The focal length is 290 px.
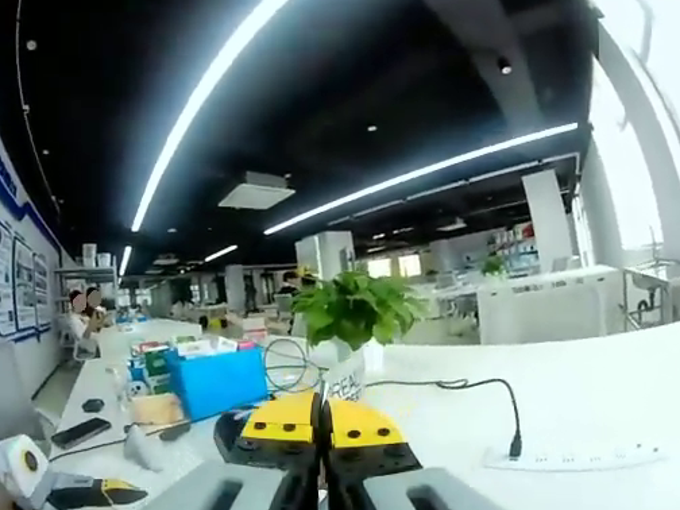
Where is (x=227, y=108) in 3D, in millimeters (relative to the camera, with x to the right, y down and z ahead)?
(-1082, -1423, 2359)

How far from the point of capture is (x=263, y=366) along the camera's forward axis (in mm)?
656

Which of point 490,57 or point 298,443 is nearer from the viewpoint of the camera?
point 298,443

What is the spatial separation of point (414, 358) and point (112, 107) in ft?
10.06

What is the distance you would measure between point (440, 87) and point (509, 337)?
2.51 meters

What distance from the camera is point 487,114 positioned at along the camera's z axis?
2.70 metres

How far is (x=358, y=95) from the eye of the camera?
2.44 m

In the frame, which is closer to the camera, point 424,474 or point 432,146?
point 424,474

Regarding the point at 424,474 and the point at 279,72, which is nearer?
the point at 424,474

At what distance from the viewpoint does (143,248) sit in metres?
5.12

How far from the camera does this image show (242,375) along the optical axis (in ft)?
2.00

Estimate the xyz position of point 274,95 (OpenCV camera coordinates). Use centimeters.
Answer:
(-59.9, -148.5, 231.0)

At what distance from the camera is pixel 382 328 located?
2.352 feet

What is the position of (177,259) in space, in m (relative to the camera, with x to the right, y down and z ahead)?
(-3.314, 0.088, 5.181)

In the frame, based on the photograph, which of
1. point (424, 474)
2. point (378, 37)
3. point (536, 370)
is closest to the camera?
point (424, 474)

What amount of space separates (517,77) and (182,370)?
10.836 feet

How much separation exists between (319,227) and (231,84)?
11.777 feet

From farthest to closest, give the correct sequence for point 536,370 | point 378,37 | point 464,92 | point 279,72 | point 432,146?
point 432,146, point 464,92, point 279,72, point 378,37, point 536,370

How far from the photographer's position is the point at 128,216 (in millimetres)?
4019

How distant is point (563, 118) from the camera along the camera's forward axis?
2535mm

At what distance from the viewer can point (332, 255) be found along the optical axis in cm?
520.8

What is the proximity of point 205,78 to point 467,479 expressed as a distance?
236.8cm

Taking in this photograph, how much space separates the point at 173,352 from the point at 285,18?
2120 mm
